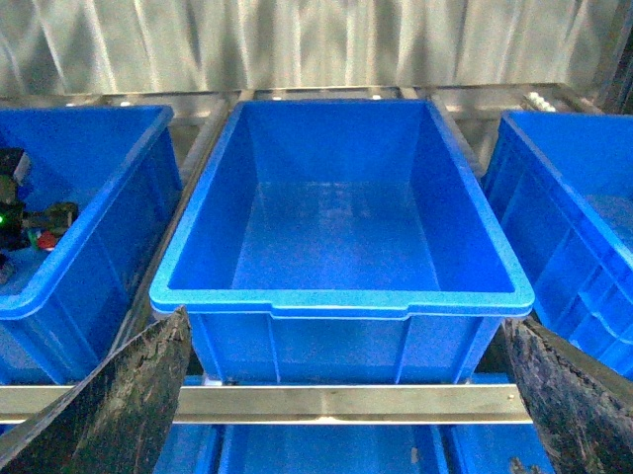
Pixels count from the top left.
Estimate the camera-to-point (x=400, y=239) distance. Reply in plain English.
The range from the camera to point (x=400, y=239) is 26.3 in.
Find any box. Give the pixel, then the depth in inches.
(x=341, y=297), 13.7 in
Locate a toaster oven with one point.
This photo doesn't show any toaster oven.
